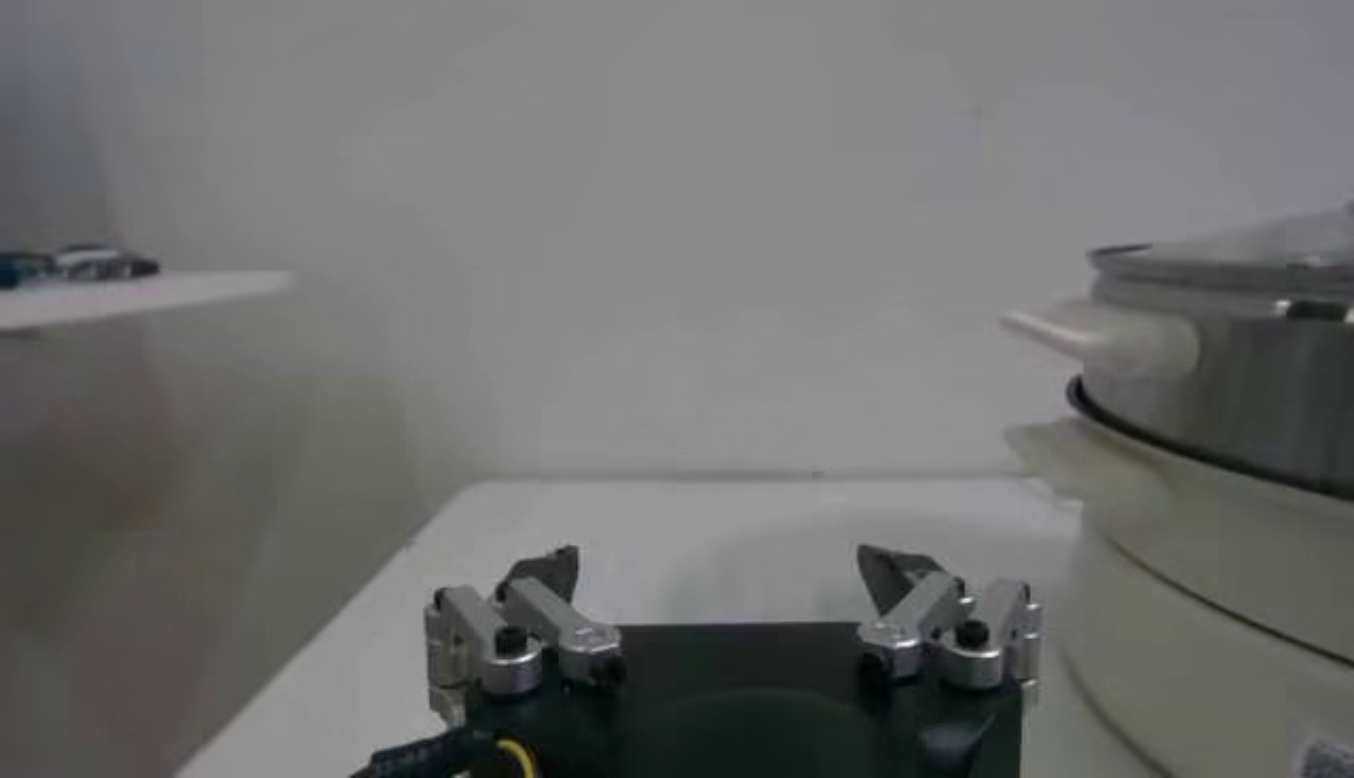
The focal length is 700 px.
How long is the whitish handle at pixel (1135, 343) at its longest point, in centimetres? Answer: Approx. 8.4 cm.
